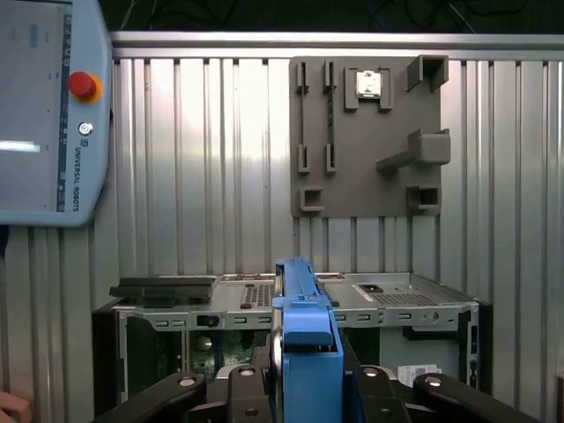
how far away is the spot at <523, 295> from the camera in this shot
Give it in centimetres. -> I'd say 49.5 centimetres.
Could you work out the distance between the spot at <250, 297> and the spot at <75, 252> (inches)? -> Roughly 10.9 inches in a straight line.
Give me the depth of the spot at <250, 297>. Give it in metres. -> It's roughly 0.356 metres from the lens.
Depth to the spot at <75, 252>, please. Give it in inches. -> The depth is 18.5 inches.
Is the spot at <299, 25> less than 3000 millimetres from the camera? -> Yes.
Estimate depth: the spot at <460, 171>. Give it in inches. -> It's roughly 19.3 inches from the lens.
